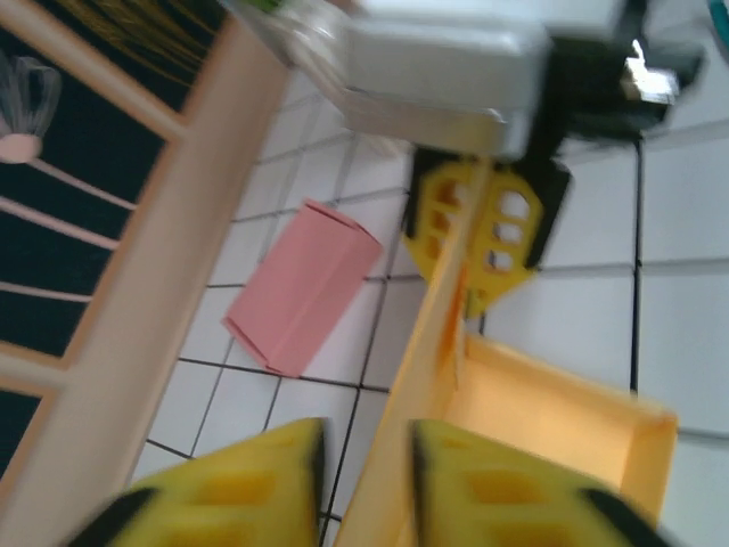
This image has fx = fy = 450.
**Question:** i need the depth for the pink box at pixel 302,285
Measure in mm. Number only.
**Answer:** 416

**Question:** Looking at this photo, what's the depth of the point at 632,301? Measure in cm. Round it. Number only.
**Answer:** 28

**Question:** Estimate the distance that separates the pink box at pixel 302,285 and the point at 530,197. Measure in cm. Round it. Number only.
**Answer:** 29

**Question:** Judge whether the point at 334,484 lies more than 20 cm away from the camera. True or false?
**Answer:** True.

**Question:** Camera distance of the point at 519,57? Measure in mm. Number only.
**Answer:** 82

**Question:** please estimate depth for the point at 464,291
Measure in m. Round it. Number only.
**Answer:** 0.18

